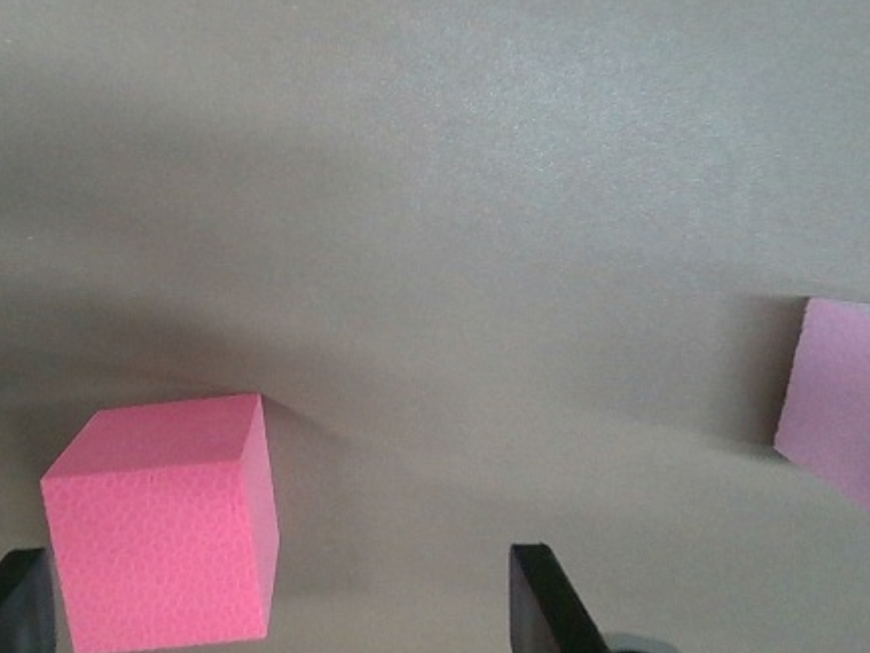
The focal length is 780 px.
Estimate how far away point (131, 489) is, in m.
0.225
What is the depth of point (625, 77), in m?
0.263
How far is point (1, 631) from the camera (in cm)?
12.6
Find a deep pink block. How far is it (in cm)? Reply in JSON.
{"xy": [157, 497], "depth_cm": 22.6}
